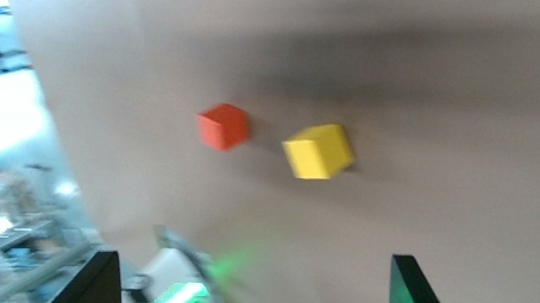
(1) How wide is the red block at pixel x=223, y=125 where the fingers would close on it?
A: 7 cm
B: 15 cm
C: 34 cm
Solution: A: 7 cm
